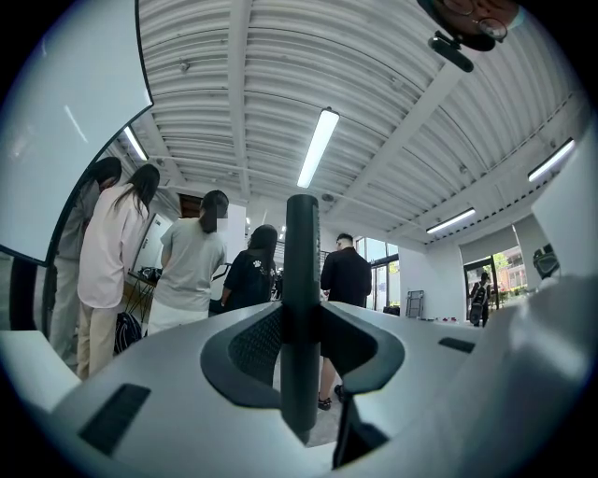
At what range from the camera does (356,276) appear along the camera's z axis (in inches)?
44.64

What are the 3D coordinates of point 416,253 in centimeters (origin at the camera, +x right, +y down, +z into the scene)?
(410.3, 60.9, 410.4)

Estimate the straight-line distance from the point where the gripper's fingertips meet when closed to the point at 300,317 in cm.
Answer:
1.9

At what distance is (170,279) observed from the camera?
1.903ft

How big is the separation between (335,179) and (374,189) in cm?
70.7

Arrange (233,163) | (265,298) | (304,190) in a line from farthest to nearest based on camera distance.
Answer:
(304,190) > (233,163) > (265,298)

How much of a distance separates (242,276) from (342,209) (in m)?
2.38

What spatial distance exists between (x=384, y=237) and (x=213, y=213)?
12.777 ft

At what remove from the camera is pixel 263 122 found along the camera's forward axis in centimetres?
148.5

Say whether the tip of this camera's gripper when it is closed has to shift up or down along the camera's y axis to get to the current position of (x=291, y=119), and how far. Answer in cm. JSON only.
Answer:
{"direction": "up", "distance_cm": 145.8}

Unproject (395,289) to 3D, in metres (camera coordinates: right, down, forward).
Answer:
(3.739, 2.090, 4.659)

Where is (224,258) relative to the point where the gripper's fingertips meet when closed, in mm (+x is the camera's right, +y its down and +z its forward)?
(-491, 89, 738)

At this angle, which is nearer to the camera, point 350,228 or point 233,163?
point 233,163

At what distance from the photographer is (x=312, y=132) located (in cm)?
153.7

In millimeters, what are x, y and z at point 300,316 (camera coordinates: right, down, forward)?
(1, 58, 94)

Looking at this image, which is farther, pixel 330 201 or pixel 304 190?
pixel 304 190

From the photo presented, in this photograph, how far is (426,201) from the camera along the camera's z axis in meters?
2.15

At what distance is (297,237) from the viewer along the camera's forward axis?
4.13 inches

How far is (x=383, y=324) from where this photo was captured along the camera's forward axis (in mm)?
60

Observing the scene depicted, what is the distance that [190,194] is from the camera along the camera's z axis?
2700mm

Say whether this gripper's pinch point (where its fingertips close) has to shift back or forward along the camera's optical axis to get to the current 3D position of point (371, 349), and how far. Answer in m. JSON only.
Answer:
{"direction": "back", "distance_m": 0.056}

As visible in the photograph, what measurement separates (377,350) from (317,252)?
73 millimetres

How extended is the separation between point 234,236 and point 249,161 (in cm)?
167.5

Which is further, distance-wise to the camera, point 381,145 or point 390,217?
point 390,217

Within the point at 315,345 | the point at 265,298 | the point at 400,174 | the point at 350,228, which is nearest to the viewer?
the point at 315,345

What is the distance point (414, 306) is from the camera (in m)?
3.53

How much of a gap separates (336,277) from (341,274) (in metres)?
0.05
